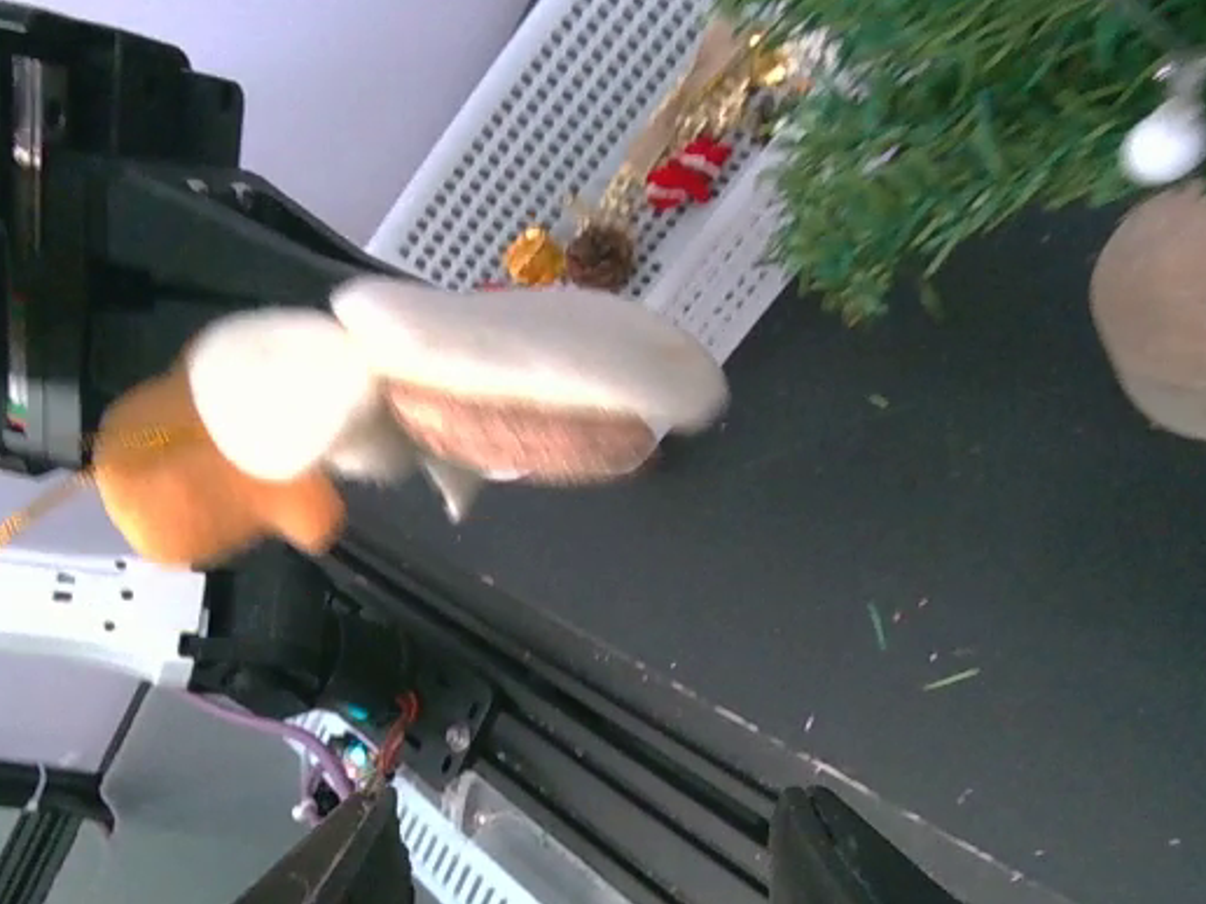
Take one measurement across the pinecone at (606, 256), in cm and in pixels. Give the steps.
Real size ≈ 4.5 cm
Endpoints: (566, 256), (634, 256)
Size in the image = 634 - 566 = 68 px
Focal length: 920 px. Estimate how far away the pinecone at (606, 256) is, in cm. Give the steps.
Depth = focal length * real size / size in the image = 920 * 4.5 / 68 = 60.9 cm
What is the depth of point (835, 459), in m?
0.453
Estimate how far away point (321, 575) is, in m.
0.532
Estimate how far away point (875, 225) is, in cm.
23.1
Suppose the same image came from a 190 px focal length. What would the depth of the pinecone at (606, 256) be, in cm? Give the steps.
Depth = focal length * real size / size in the image = 190 * 4.5 / 68 = 12.6 cm
